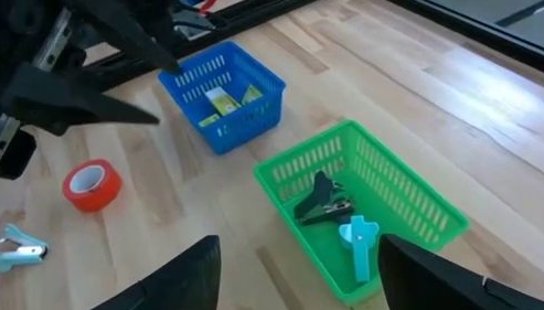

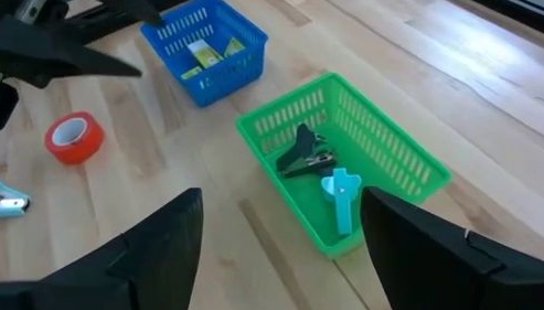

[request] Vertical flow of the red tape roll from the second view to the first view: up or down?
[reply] down
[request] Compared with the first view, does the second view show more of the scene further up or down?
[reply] down
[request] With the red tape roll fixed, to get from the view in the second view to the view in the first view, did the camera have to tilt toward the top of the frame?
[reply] yes
